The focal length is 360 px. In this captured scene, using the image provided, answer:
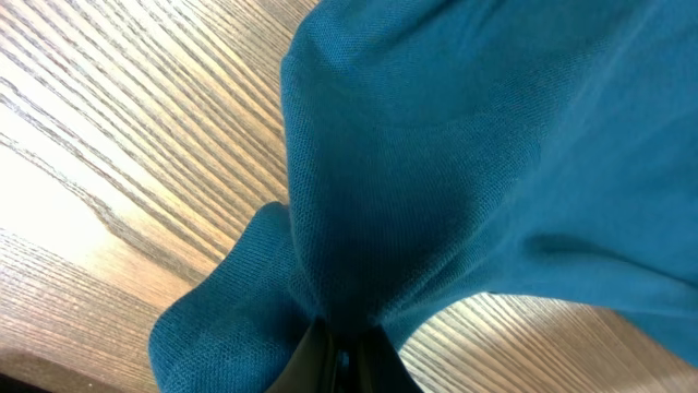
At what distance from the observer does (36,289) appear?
198 millimetres

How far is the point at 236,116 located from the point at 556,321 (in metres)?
0.301

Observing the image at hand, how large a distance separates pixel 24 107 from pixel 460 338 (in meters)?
0.312

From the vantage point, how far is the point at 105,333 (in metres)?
0.214

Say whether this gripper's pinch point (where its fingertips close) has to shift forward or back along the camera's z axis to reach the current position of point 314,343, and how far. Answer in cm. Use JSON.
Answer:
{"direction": "back", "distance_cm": 2.4}

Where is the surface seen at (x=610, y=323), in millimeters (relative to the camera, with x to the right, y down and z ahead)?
(234, 114, 315)

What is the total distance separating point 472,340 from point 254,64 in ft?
0.840

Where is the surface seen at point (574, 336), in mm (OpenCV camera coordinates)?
(198, 123, 310)

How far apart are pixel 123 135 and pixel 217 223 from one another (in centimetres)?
6.8

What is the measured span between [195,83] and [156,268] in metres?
0.110

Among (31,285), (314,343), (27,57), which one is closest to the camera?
(314,343)

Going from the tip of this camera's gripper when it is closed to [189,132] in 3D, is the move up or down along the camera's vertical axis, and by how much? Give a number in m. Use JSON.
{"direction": "up", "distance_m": 0.069}

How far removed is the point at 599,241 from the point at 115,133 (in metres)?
0.331

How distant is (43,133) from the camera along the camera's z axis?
6.99 inches

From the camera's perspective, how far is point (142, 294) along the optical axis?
0.213 metres

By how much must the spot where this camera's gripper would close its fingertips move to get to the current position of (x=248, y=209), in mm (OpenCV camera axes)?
(-60, -27, 117)

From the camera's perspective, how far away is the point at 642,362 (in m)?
0.343

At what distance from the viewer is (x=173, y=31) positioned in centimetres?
17.8

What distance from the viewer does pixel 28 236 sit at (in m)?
0.189

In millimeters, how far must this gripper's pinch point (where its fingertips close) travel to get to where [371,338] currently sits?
24

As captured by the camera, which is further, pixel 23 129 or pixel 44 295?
pixel 44 295

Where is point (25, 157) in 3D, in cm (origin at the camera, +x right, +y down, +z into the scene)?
(-16.6, -2.0, 17.9)

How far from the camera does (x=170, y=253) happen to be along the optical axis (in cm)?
20.9

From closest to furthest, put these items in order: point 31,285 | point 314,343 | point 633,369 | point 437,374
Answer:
point 314,343 → point 31,285 → point 437,374 → point 633,369

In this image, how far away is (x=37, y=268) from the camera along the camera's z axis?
0.640ft

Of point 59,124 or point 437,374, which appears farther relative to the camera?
point 437,374
